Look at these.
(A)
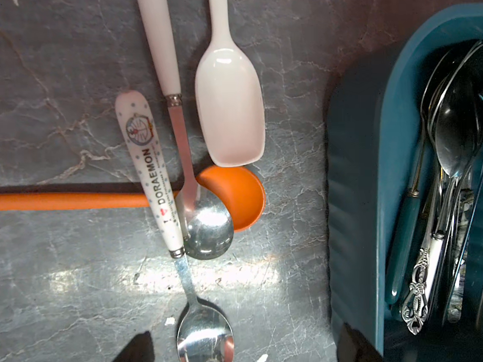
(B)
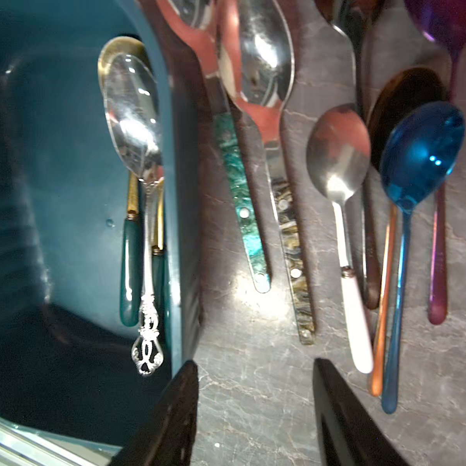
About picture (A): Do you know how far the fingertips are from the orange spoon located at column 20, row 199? 13.0 centimeters
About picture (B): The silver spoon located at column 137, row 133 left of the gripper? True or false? true
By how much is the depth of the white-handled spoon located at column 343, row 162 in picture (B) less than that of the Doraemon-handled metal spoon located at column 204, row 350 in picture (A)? 3.3 centimeters
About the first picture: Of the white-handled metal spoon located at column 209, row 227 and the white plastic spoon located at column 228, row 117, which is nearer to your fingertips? the white-handled metal spoon
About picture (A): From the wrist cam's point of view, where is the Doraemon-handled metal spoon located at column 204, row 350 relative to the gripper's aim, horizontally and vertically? 2.8 centimeters to the left / 8.4 centimeters down
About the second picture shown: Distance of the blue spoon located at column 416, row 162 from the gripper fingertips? 12.3 centimeters
